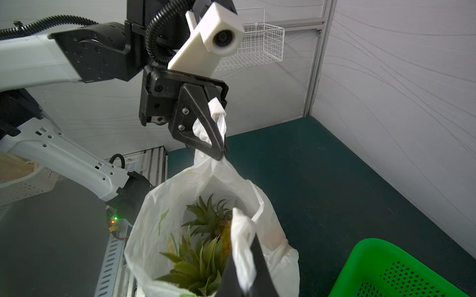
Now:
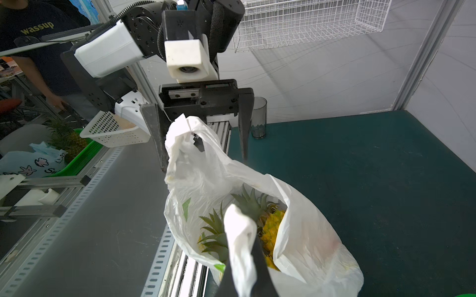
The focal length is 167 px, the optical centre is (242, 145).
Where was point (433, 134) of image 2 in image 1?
[330, 131]
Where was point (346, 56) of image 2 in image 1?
[263, 78]
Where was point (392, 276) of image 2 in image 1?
[322, 249]
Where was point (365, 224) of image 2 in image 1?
[299, 213]
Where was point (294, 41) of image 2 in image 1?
[219, 67]
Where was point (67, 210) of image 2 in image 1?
out of view
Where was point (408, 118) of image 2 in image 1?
[313, 122]
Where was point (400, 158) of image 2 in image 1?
[313, 153]
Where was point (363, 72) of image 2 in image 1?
[277, 89]
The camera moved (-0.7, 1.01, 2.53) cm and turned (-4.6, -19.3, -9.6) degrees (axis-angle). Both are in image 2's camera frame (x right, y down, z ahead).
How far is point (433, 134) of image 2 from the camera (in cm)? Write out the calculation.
Same point in image 1: (330, 131)
Lens distortion: small
With the camera's turn undone = (330, 131) rotated by (4.6, 19.3, 9.6) degrees = (426, 136)
Shift in x = 426 - 433 = -7 px, too small to triangulate
Estimated depth ≈ 59.7 cm
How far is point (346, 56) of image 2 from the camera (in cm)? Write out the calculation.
Same point in image 1: (263, 78)
Lens distortion: small, but non-square pixels can throw off triangulation
Estimated depth ≈ 59.1 cm
